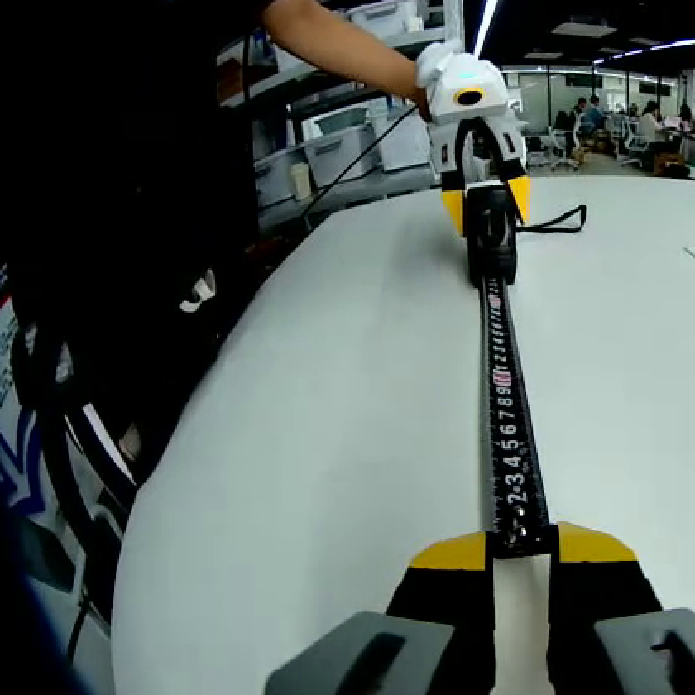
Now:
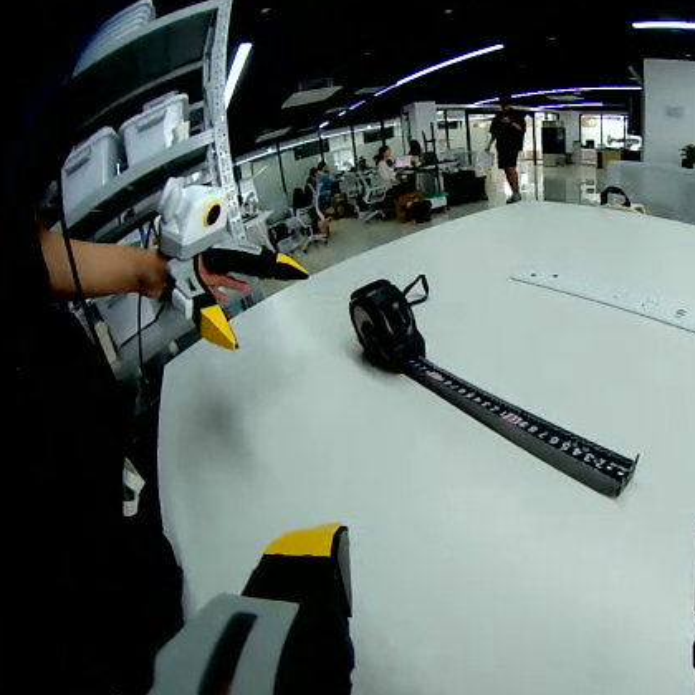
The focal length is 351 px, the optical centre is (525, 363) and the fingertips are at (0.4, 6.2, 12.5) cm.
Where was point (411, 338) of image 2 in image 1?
[502, 255]
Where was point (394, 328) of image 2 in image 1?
[482, 237]
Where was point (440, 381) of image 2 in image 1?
[492, 308]
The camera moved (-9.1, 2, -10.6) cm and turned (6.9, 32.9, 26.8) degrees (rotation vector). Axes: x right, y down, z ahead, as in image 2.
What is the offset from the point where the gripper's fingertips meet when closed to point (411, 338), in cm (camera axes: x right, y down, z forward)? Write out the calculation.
Match in image 1: (502, 255)
Lens distortion: small
Without the rotation = (502, 255) rotated by (-6.9, -32.9, -26.8) degrees = (223, 358)
Shift in x = 223 - 411 = -188 px
Pixels from centre = 223 - 525 = -302 px
Depth = (focal length * move right - pixels from centre * move ahead) / shift = (351 * (-9.1) - (-302) * (-10.6)) / (-188) = (-3194.1 - 3201.2) / (-188) = -6395.3 / (-188) = 34.0 cm
Right of the camera ≈ -11.5 cm
Down from the camera ≈ -2.5 cm
Offset = (right, down, depth) - fingertips = (-11.5, -2.5, 34.0) - (0.4, 6.2, 12.5) = (-11.9, -8.7, 21.5) cm
Between the fingers? no
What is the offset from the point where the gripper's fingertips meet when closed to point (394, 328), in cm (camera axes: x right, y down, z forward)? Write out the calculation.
Match in image 1: (482, 237)
Lens distortion: small
Without the rotation = (482, 237) rotated by (-6.9, -32.9, -26.8) degrees = (180, 348)
Shift in x = 180 - 394 = -214 px
Pixels from centre = 180 - 525 = -345 px
Depth = (focal length * move right - pixels from centre * move ahead) / shift = (351 * (-9.1) - (-345) * (-10.6)) / (-214) = (-3194.1 - 3657) / (-214) = -6851.1 / (-214) = 32.0 cm
Right of the camera ≈ -12.6 cm
Down from the camera ≈ -3.4 cm
Offset = (right, down, depth) - fingertips = (-12.6, -3.4, 32.0) - (0.4, 6.2, 12.5) = (-13.0, -9.6, 19.5) cm
Between the fingers? no
